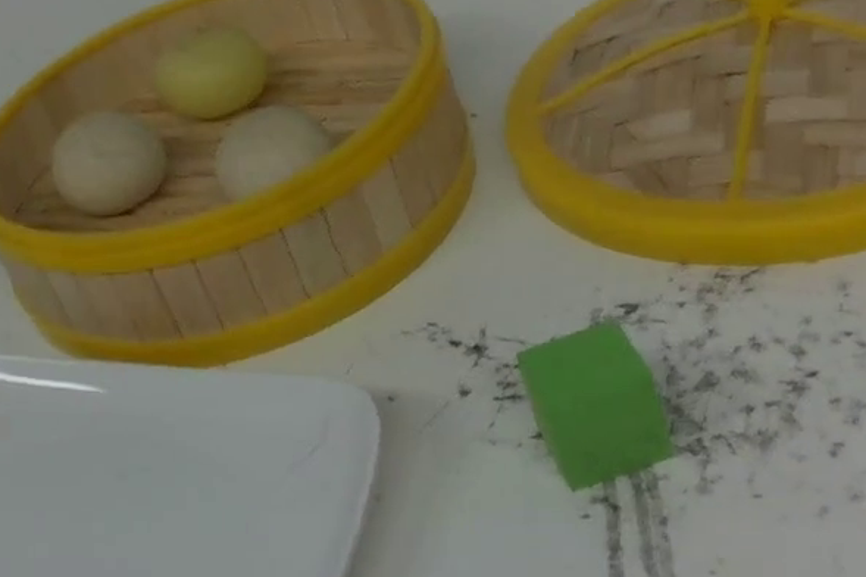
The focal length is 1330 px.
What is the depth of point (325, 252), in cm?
47.7
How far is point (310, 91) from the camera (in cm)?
56.5
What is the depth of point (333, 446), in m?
0.445
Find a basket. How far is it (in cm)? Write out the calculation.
Location: (216, 277)
Edges: (0, 261), (453, 85)
Span in pixels = √((453 − 0)² + (261 − 85)²) = 486 px
Physical span ≈ 18.3 cm
Depth = focal length × physical span ÷ span in pixels = 1330 × 18.3 ÷ 486 = 50.1 cm
